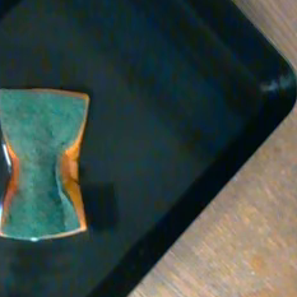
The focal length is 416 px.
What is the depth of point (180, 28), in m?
0.304
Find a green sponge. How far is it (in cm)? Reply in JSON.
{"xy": [42, 166], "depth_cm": 25.4}
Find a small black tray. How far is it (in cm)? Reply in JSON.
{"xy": [167, 102], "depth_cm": 30.3}
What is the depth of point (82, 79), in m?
0.289
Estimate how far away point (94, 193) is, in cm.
29.2
